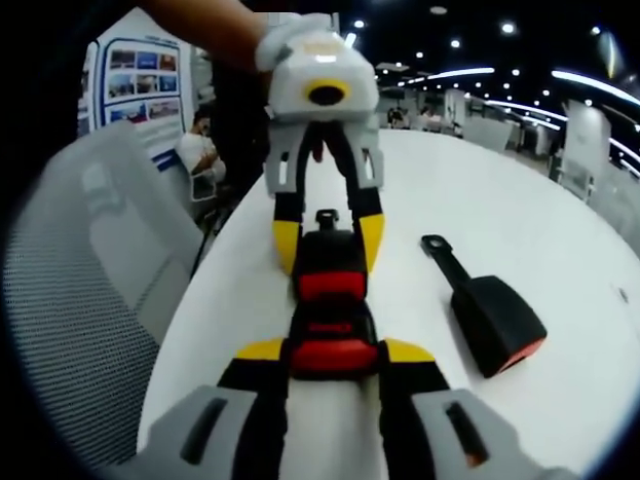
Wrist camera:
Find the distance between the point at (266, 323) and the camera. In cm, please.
14.5 cm

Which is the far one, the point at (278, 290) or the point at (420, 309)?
the point at (278, 290)

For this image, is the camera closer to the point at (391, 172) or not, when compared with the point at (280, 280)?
nope

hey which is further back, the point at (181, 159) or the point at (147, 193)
the point at (181, 159)

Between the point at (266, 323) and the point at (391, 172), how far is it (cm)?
39.0 cm

